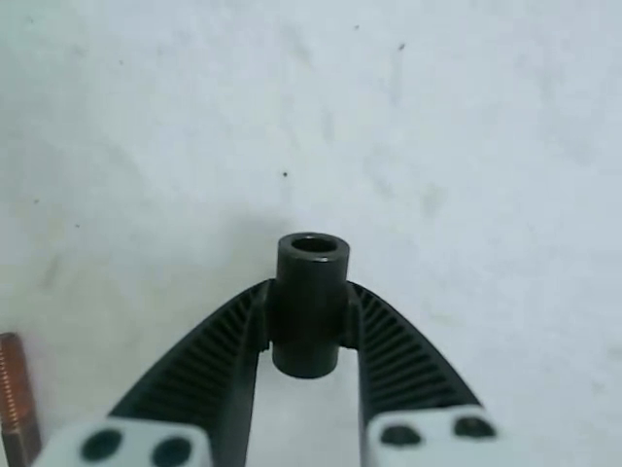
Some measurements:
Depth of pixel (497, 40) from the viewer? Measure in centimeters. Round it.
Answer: 13 cm or so.
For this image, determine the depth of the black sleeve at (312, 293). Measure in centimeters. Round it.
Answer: Roughly 11 cm.
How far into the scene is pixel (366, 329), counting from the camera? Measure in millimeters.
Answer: Roughly 107 mm.
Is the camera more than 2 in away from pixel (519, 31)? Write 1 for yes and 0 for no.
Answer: 1
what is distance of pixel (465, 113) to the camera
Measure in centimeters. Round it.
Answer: The depth is 13 cm.
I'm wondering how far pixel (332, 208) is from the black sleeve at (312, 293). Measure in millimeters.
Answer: About 34 mm, straight-line.
